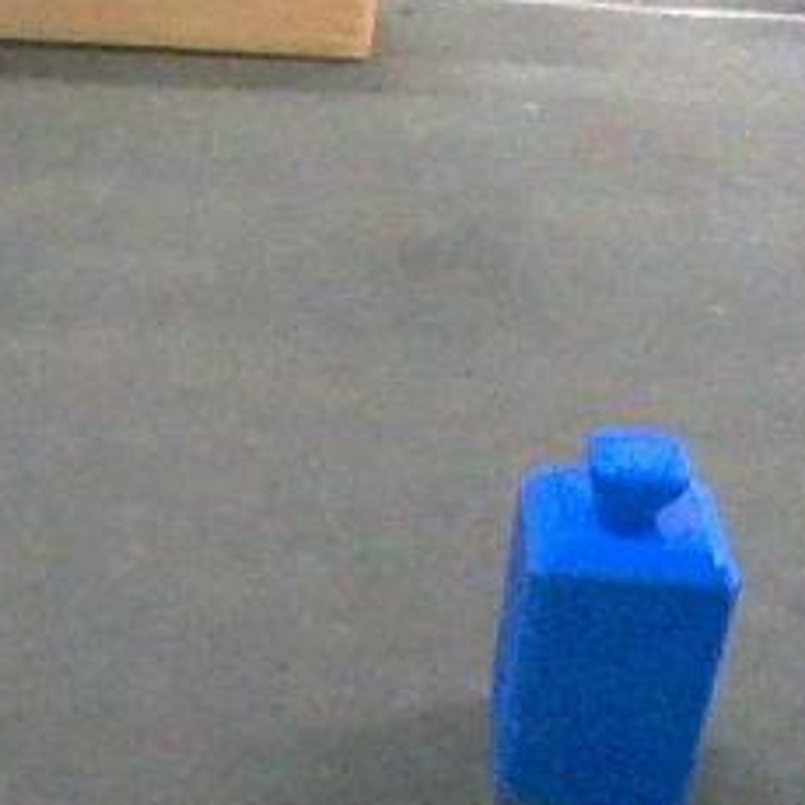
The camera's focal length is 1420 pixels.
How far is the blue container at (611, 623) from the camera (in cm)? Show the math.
True span ≈ 4.9 cm
Opposite edges: (506, 608), (724, 639)
Span in pixels = √((724 − 506)² + (639 − 608)²) = 220 px
Distance = focal length × true span ÷ span in pixels = 1420 × 4.9 ÷ 220 = 31.6 cm
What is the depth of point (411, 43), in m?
1.201
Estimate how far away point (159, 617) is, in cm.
41.7
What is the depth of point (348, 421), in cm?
53.8
